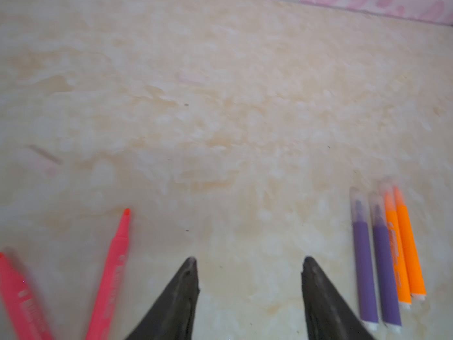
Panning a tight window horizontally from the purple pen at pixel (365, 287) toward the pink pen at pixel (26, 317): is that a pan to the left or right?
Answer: left
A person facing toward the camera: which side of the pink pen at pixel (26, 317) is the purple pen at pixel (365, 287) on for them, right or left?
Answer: left
